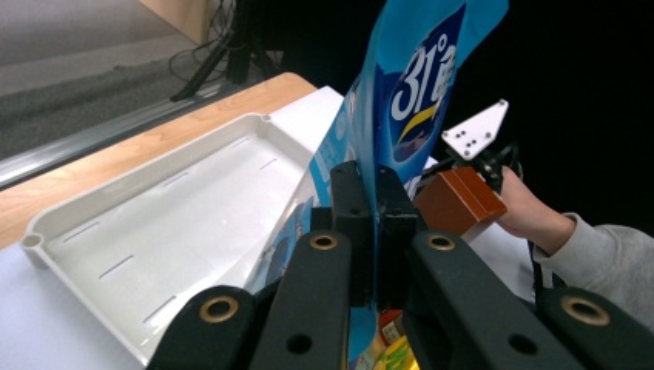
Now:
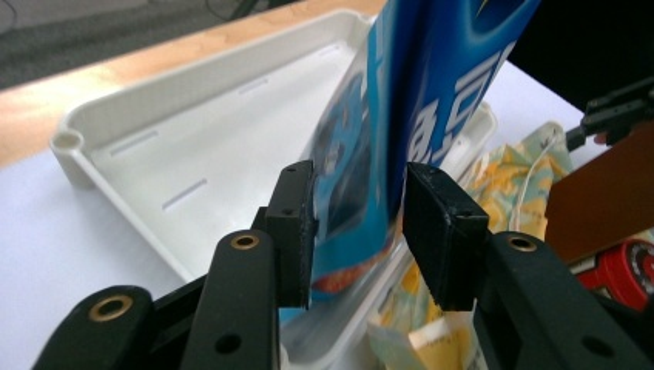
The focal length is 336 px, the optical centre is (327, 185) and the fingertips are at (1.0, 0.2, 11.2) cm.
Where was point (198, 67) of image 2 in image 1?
[137, 171]
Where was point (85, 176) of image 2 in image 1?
[43, 263]
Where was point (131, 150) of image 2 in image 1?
[78, 236]
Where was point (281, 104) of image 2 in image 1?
[196, 190]
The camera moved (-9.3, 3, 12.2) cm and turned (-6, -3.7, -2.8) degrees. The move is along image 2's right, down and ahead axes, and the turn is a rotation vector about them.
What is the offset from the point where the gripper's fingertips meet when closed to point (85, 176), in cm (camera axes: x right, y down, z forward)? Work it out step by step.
In image 1: (43, 263)
Lens distortion: small, but there's too little parallax to triangulate reliably
Depth ≈ 20.0 cm
Right of the camera = (x − centre x) × depth ÷ focal length = (85 − 327) × 20.0 ÷ 336 = -14.4 cm
Down from the camera = (y − centre y) × depth ÷ focal length = (176 − 185) × 20.0 ÷ 336 = -0.5 cm
Offset = (right, down, depth) − fingertips = (-14.4, -0.5, 20.0) − (1.0, 0.2, 11.2) = (-15.4, -0.7, 8.8) cm
Would the fingertips close on that exact spot? no
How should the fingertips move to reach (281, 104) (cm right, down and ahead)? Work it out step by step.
In image 1: (196, 190)
Lens distortion: small
Corrected for the turn = (196, 190) rotated by (6, 3.7, 2.8) degrees = (221, 149)
Parallax in x = 221 − 281 = -60 px
Pixels from centre = 221 − 327 = -106 px
Depth = (focal length × move right − pixels from centre × move ahead) ÷ parallax = (336 × (-9.3) − (-106) × 12.2) ÷ (-60) = (-3124.8 − (-1293.2)) ÷ (-60) = -1831.6 ÷ (-60) = 30.5 cm
Right of the camera = (x − centre x) × depth ÷ focal length = (281 − 327) × 30.5 ÷ 336 = -4.2 cm
Down from the camera = (y − centre y) × depth ÷ focal length = (104 − 185) × 30.5 ÷ 336 = -7.4 cm
Offset = (right, down, depth) − fingertips = (-4.2, -7.4, 30.5) − (1.0, 0.2, 11.2) = (-5.2, -7.6, 19.3) cm
Would the fingertips close on that exact spot? no
